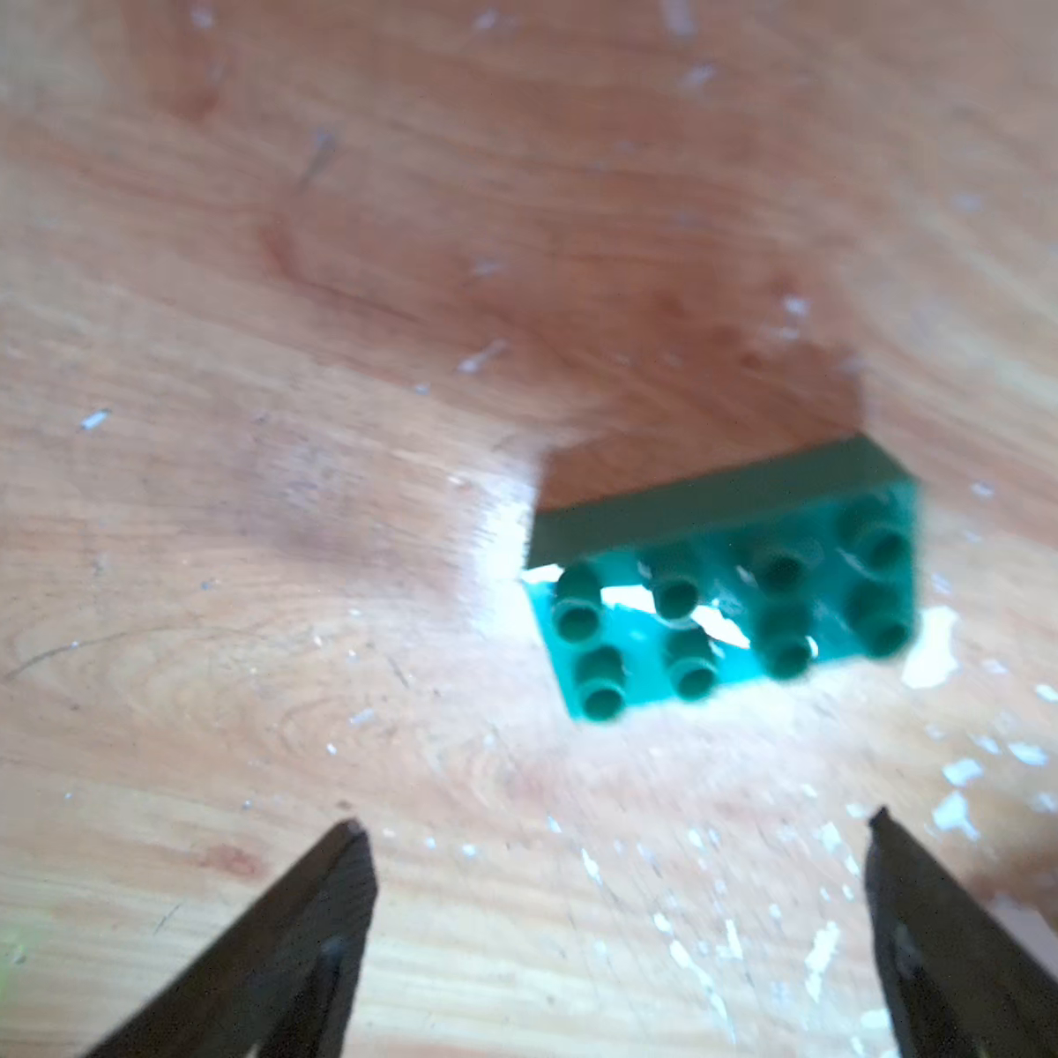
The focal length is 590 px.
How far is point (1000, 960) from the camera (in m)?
0.066
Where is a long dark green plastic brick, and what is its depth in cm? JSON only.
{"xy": [725, 584], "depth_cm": 9.6}
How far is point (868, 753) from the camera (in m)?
0.143
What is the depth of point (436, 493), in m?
0.109
